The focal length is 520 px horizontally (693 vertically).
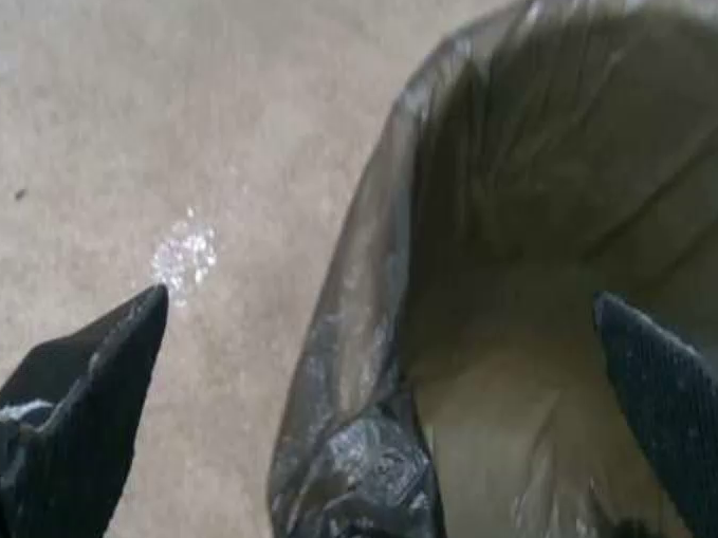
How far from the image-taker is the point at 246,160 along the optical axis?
18.28 inches

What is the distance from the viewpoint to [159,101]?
48.2cm

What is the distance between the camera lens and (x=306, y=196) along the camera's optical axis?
0.455m

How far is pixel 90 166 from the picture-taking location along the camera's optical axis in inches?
17.30

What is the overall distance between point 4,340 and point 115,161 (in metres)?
0.147

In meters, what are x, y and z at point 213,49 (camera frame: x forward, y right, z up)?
(0.521, -0.146, 0.165)

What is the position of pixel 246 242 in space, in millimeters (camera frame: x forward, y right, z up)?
(426, -92, 16)

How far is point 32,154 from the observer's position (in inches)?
17.22

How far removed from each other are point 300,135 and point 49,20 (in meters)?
0.278

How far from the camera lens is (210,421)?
354mm

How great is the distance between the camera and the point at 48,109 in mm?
462

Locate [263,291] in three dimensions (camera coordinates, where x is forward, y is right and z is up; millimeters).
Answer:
(407, -75, -13)

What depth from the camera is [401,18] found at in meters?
0.575

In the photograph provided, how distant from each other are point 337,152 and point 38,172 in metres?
0.261

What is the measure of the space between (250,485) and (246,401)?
0.047m

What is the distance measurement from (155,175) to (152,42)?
0.443 ft

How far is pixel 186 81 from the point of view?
0.498 metres

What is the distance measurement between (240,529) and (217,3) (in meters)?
0.414
